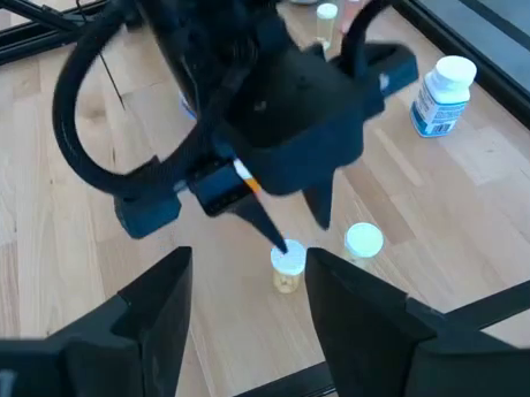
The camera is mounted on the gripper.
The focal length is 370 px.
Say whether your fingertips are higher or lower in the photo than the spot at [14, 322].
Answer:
higher
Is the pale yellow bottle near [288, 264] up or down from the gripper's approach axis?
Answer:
down
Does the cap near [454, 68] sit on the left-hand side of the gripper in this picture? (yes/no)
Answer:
no
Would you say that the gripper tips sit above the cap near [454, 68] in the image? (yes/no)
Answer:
no
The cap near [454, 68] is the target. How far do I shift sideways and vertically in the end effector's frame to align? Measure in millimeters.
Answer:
right 245 and up 55
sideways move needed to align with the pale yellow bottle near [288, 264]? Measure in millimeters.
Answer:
right 44
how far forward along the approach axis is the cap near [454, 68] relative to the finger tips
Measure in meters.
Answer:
0.323
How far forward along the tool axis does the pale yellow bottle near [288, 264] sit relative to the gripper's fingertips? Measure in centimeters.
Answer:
15.0
